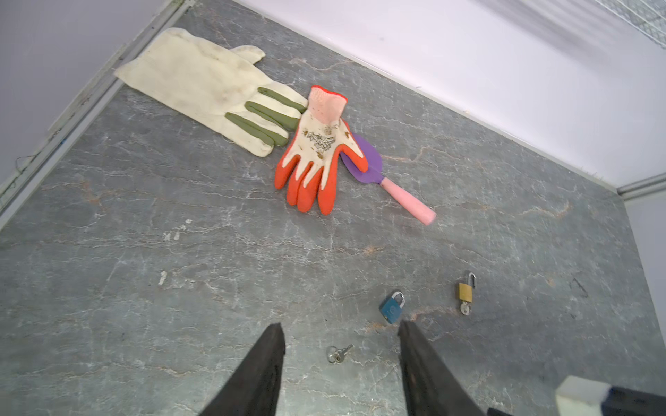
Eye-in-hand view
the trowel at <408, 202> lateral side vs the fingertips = right
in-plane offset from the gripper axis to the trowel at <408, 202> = 121 millimetres to the right, 81 millimetres down
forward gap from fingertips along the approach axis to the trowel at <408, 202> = 284 millimetres
